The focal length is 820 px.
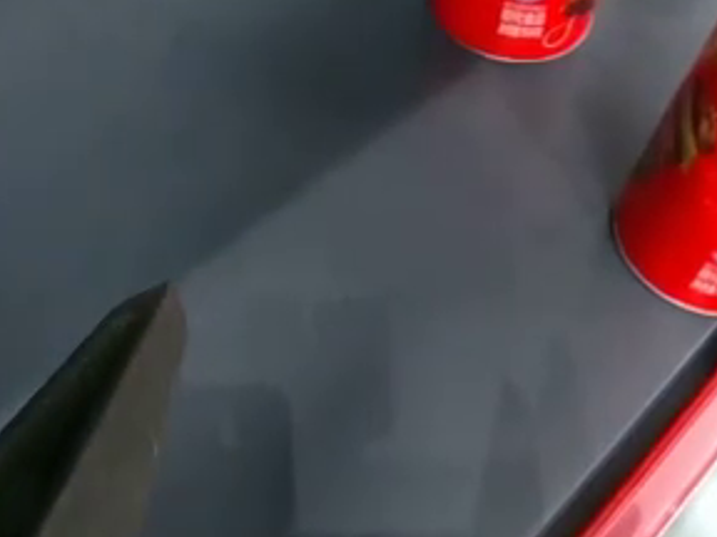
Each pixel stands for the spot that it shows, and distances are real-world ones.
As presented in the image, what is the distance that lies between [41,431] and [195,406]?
0.149m

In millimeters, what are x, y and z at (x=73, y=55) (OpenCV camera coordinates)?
(-102, -76, 317)

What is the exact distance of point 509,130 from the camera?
0.300 m

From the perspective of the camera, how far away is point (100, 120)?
0.988ft

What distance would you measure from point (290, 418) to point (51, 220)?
0.105m

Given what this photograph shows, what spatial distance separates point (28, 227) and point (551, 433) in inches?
7.01

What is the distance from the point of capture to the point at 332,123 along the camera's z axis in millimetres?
302

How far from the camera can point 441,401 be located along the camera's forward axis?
0.798 ft

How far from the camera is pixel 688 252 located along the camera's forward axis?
0.819 ft

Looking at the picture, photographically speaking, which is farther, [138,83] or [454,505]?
[138,83]

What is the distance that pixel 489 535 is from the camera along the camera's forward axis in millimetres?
220

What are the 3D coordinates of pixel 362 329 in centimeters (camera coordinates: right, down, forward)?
(0.1, 2.0, 25.7)

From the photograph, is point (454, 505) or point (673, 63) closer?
point (454, 505)

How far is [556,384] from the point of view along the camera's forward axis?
246mm

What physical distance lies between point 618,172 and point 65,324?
190 mm

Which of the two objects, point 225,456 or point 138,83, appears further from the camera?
point 138,83

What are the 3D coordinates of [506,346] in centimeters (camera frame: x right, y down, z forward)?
(4.7, 2.5, 25.4)

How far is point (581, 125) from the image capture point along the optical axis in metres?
0.299

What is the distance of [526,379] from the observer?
0.247 metres

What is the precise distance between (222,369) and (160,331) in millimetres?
131

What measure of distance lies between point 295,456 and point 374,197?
9.5 centimetres
